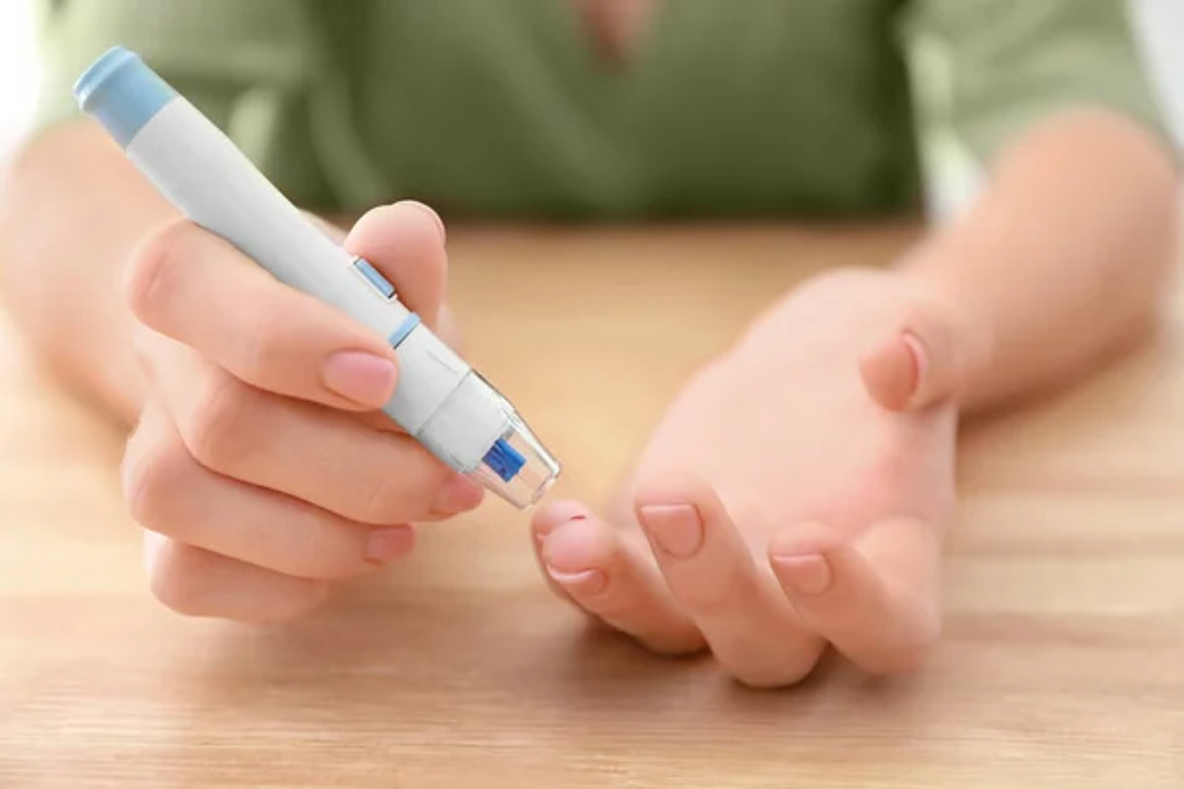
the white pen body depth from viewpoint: 0.42 m
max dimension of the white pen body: 0.12 m
